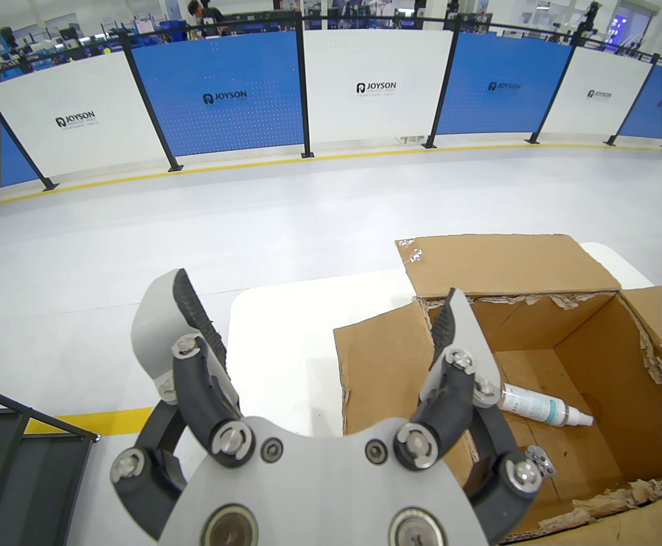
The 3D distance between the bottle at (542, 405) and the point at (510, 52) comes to 3.460 meters.
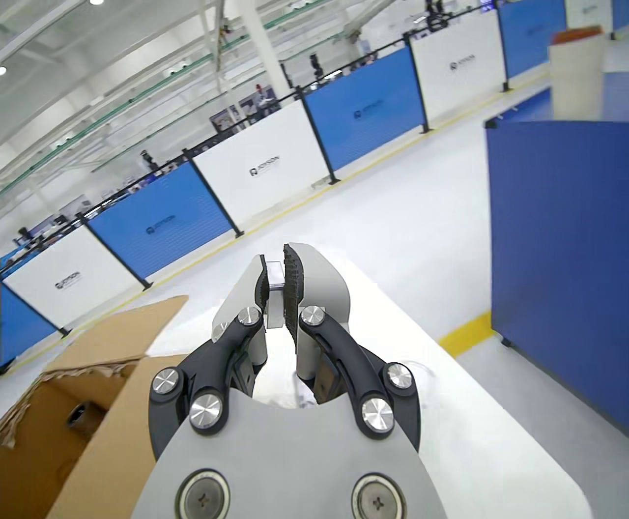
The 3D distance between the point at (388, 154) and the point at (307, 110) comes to 1.204 meters.
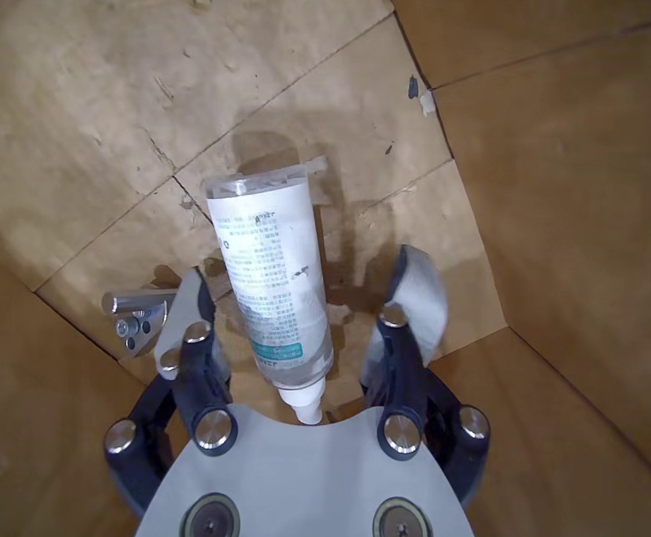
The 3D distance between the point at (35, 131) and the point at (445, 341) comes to 0.231 meters.
